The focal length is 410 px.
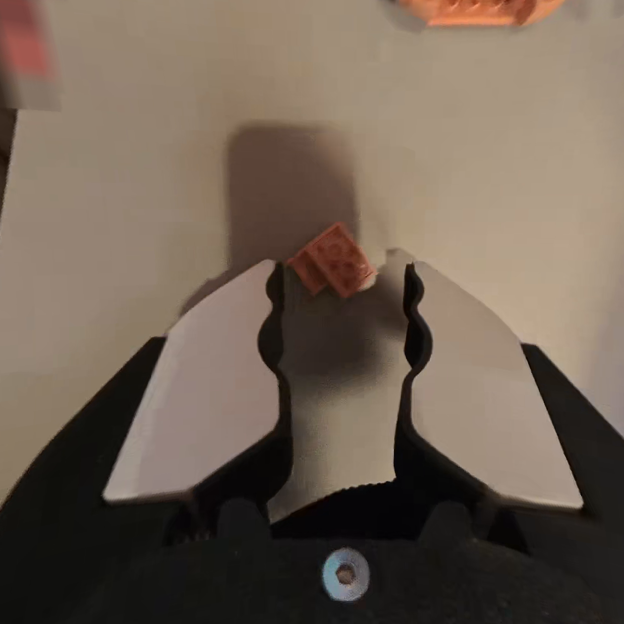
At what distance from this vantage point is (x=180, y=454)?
0.071 metres

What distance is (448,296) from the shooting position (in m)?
0.107

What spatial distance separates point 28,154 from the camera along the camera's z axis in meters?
0.157

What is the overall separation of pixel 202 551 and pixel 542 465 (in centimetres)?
5.3

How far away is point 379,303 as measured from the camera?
154 mm

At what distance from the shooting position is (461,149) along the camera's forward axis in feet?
0.481

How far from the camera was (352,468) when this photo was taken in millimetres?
160

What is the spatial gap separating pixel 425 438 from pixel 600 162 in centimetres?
14.1

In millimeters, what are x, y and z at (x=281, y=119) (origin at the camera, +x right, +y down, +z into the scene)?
(-10, -73, 150)

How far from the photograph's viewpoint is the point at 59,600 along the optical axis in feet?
0.181

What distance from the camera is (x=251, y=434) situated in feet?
0.240

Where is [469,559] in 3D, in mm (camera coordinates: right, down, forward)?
(21, 31, 52)

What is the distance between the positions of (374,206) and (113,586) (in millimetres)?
132

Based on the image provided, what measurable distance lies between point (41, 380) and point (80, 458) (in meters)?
0.113

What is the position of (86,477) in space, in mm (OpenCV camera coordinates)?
(-35, 26, 69)

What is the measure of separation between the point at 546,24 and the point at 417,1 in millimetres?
57

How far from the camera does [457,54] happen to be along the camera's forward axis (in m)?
0.144
